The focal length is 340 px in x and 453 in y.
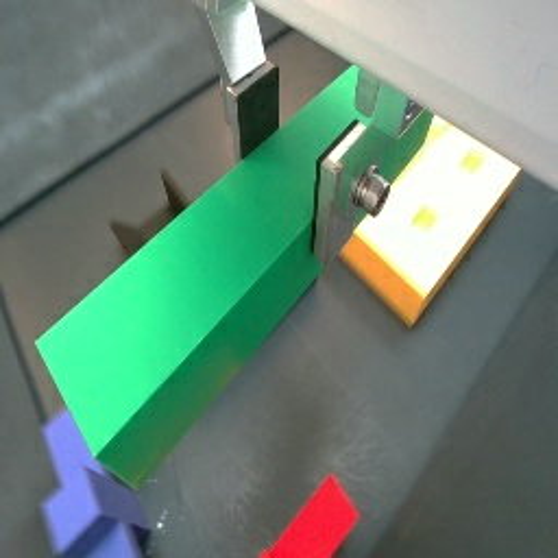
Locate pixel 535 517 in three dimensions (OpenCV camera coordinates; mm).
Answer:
(184, 126, 237)

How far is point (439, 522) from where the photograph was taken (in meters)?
0.27

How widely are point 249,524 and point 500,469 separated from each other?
0.701 feet

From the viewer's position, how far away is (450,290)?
40.4cm

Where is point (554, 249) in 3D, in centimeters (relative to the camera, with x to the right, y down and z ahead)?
(35.3, -2.7, 42.2)

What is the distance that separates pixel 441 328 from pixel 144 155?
1.499ft

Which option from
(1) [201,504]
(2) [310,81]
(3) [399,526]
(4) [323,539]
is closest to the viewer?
(4) [323,539]

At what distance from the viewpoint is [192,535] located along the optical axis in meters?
0.31

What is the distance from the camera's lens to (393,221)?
38.4 centimetres

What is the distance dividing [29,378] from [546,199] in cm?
67.1

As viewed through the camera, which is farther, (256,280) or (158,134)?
(158,134)

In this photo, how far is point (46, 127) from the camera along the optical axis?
49.6 centimetres

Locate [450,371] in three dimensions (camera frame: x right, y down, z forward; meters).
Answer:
(0.190, 0.075, 0.362)

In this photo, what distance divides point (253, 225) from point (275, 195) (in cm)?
1.6

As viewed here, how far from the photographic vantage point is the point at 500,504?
0.25 m

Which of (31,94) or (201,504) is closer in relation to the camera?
(201,504)

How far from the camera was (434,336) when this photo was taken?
0.38 meters

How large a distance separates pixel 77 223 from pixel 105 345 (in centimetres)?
43.0

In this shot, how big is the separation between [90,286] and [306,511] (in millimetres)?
334

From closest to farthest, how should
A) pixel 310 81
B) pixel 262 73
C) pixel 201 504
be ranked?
pixel 262 73
pixel 201 504
pixel 310 81

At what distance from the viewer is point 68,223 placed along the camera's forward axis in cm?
47.5

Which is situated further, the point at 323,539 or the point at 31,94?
the point at 31,94

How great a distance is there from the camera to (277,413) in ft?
1.15
